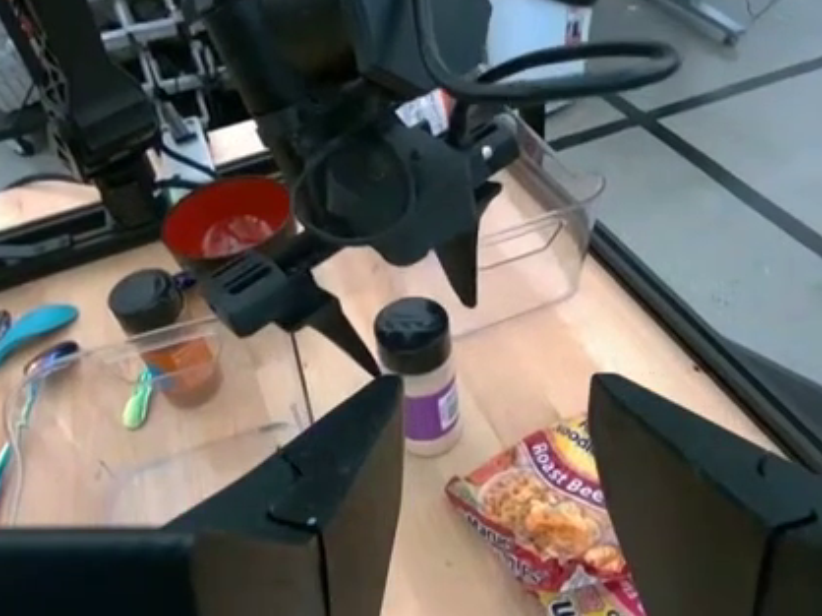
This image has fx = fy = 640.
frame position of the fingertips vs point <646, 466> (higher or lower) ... higher
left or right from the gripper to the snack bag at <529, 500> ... right
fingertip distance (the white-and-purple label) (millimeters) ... 293
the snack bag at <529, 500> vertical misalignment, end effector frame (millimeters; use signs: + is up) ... -177
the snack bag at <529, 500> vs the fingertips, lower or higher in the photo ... lower
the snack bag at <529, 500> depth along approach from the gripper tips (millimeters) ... 192
